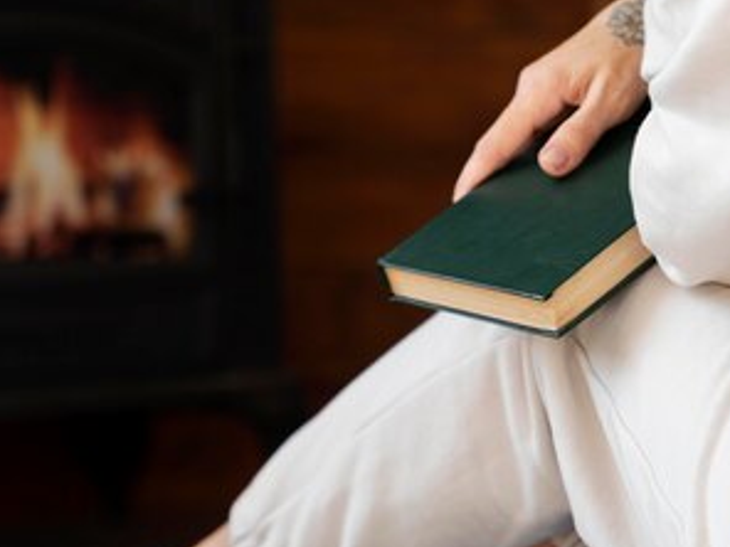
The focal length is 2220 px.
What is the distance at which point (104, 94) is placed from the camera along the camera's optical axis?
2626mm

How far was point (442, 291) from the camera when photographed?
4.06 feet

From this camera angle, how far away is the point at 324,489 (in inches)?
53.6

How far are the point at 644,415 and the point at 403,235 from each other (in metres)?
2.21

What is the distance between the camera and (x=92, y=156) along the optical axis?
2.61m

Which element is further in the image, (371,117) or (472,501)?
(371,117)

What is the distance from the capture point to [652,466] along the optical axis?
3.67 feet

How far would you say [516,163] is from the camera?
4.23 feet

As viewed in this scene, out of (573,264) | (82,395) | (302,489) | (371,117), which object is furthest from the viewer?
(371,117)

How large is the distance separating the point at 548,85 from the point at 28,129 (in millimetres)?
1402

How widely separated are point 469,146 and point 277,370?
767mm

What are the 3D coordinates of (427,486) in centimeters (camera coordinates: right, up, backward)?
(4, -13, -132)

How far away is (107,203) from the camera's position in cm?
263

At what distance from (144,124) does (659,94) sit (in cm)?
168

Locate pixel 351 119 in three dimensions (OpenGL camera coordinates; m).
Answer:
(-0.02, 0.23, -3.33)

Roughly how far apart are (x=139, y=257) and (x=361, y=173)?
2.44 ft

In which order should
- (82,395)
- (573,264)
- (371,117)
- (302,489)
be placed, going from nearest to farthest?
(573,264), (302,489), (82,395), (371,117)

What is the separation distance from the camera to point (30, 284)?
100 inches

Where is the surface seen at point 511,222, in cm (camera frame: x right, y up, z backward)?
(8, 3, -123)

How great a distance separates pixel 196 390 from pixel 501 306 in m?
1.49

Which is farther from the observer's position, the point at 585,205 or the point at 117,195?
the point at 117,195

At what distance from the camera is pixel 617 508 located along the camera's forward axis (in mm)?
1195
